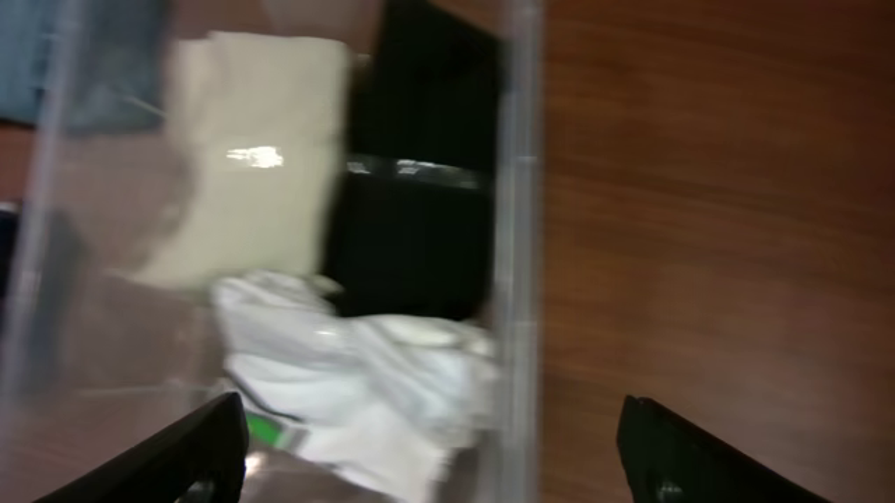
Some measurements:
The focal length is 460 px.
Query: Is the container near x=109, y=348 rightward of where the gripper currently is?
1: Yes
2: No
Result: 2
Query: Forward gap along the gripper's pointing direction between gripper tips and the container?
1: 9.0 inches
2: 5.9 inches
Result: 1
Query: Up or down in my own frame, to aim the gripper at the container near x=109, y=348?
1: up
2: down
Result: 2
